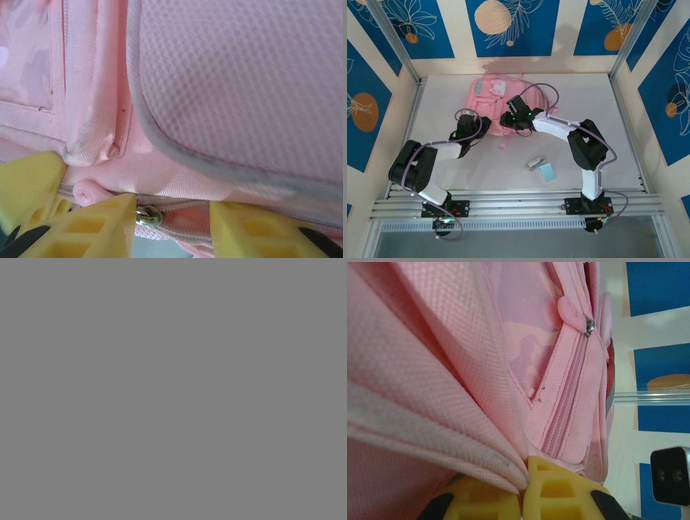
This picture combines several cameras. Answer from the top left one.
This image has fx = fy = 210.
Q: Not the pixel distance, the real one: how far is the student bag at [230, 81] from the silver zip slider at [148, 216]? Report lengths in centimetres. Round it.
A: Approx. 7 cm
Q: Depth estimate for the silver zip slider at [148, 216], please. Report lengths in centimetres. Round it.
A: Approx. 9 cm
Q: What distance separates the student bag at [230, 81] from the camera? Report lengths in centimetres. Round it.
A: Approx. 6 cm
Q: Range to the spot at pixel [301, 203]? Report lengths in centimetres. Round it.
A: Approx. 6 cm
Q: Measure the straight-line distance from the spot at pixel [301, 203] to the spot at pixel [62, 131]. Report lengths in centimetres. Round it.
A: Approx. 11 cm
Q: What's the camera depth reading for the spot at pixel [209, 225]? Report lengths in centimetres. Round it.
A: Approx. 9 cm
